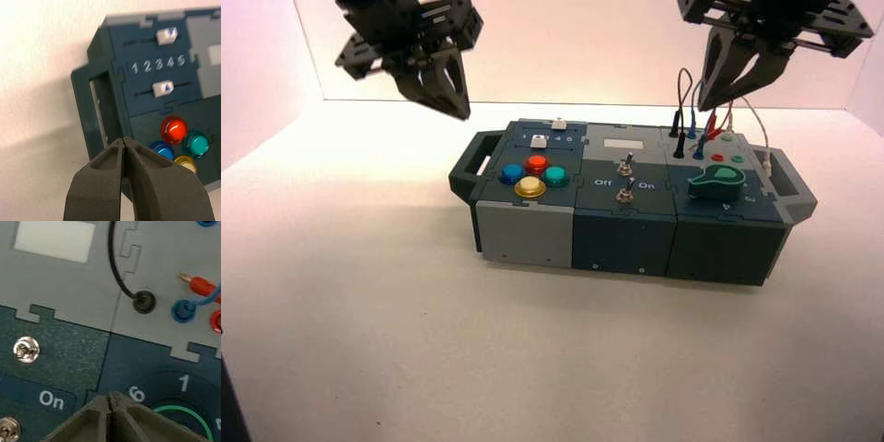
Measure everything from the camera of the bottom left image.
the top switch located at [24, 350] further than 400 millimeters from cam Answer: No.
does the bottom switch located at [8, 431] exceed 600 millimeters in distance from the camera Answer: No.
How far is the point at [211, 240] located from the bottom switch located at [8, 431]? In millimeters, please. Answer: 169 millimeters.
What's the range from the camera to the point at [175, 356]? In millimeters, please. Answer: 223 millimeters.
